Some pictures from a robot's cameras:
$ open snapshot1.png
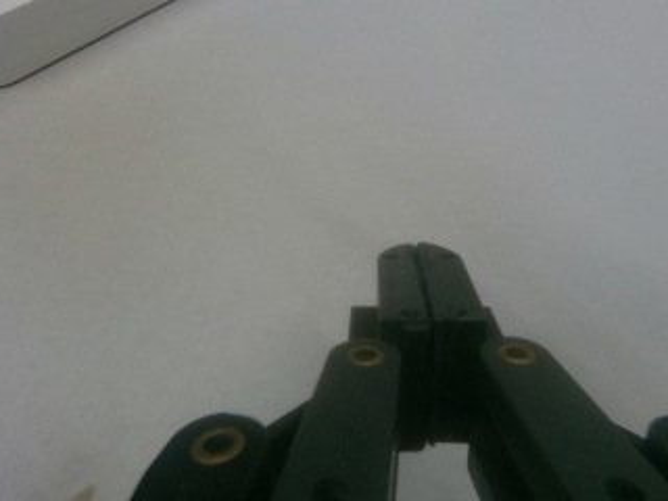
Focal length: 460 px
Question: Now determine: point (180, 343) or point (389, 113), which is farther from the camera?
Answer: Point (389, 113), by depth.

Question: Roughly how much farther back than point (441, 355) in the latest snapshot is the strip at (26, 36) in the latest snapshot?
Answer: That's about 13.7 centimetres.

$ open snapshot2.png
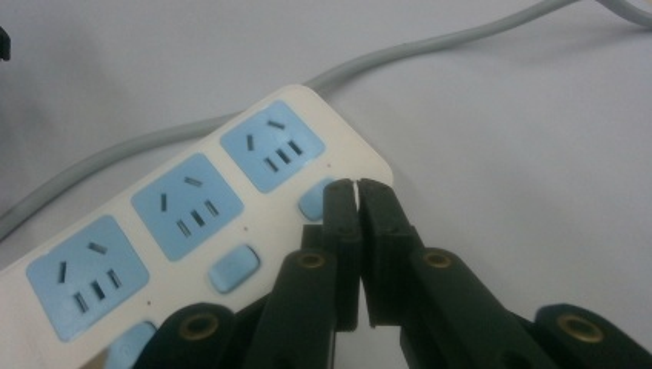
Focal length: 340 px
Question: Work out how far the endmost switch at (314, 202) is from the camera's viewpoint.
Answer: About 13.4 centimetres from the camera.

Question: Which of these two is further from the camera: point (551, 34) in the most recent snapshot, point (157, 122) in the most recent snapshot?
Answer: My answer is point (551, 34) in the most recent snapshot.

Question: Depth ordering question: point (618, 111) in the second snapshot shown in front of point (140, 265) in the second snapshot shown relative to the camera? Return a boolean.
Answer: false

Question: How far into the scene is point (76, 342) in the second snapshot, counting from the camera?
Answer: Around 11.3 centimetres.

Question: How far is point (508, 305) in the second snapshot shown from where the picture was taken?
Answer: Roughly 14.9 centimetres.

